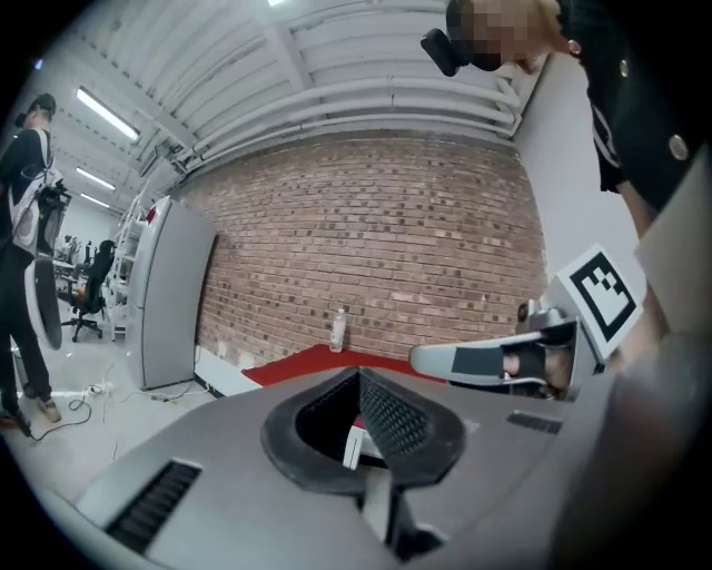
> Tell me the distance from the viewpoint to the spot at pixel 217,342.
roughly 115.4 centimetres
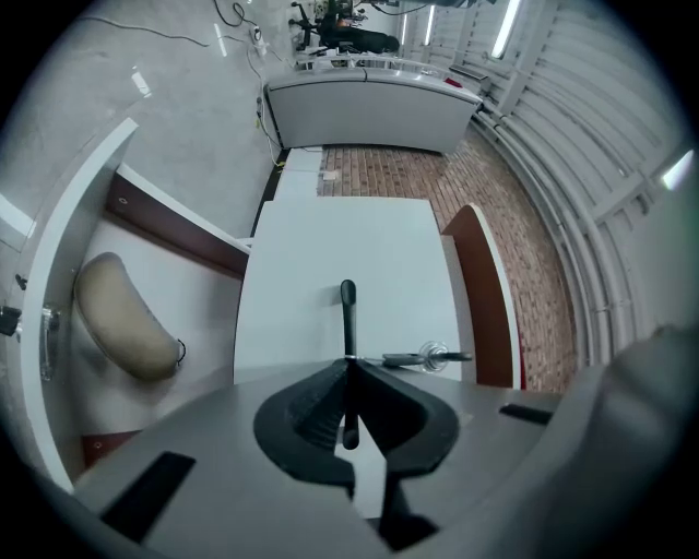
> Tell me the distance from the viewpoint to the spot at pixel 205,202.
roughly 49.5 centimetres
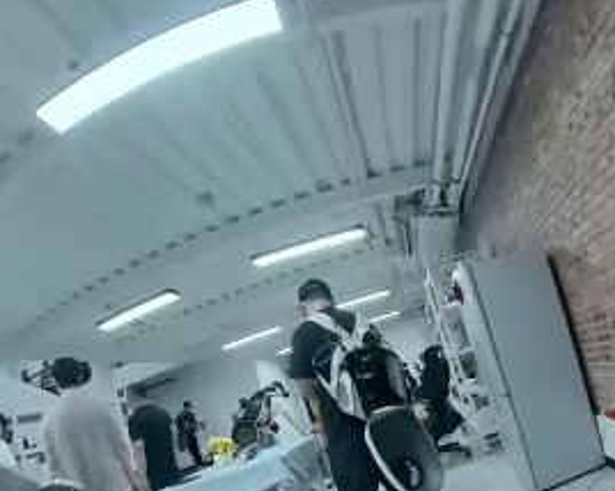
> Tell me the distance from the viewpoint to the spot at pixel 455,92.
roughly 224.8 centimetres
